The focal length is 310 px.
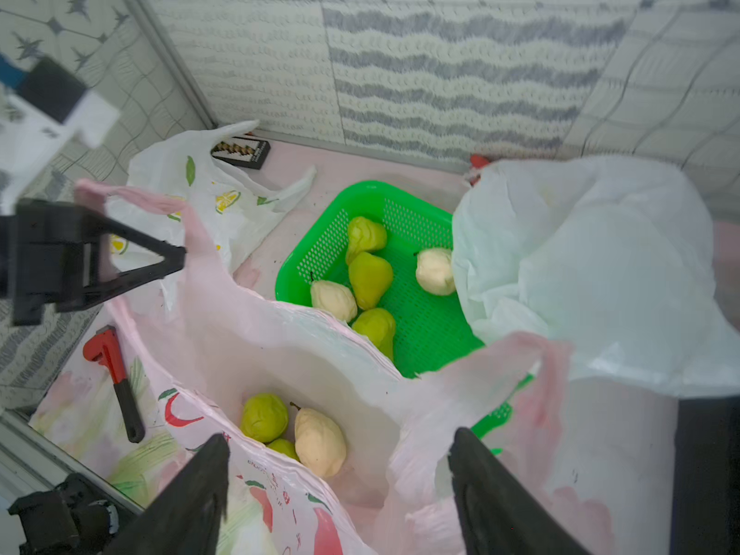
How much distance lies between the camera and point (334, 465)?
418 mm

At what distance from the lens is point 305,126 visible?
0.70m

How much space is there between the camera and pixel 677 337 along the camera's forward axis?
0.34 metres

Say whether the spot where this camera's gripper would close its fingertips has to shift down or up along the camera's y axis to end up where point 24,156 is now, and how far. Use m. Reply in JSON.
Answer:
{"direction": "up", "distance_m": 0.118}

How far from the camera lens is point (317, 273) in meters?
0.54

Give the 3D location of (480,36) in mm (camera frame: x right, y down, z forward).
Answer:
(155, -322, 458)

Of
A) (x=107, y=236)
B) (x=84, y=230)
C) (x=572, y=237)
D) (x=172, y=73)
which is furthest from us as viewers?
(x=172, y=73)

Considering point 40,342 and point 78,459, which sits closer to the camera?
point 78,459

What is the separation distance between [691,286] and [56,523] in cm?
75.5

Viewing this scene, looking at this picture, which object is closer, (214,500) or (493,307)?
(214,500)

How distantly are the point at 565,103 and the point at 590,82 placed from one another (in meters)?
0.04

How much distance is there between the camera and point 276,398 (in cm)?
45.3

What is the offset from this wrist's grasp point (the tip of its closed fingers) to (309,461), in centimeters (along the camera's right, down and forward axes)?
(-7.2, 17.9, 31.5)

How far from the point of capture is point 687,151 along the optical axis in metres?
0.52

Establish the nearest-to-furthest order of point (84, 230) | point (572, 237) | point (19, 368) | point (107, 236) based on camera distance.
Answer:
1. point (84, 230)
2. point (107, 236)
3. point (572, 237)
4. point (19, 368)

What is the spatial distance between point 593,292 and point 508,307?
0.273 feet

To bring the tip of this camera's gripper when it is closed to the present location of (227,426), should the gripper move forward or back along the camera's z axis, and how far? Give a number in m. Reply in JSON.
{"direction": "forward", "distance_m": 0.123}

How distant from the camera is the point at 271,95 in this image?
65.8cm

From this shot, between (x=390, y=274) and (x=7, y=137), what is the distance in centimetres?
43.3

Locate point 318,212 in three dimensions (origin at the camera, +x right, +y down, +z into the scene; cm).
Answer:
(-11.1, -12.7, 63.8)

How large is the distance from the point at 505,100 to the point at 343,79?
28.2 centimetres

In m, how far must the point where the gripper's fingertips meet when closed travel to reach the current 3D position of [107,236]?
0.22

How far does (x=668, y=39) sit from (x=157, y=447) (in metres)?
0.88

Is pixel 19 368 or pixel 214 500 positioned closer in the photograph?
pixel 214 500

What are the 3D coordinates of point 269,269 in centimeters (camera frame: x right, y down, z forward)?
(-20.0, -1.6, 59.2)

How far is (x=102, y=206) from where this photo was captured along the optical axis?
0.657 feet

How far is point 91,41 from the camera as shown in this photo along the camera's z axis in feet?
1.65
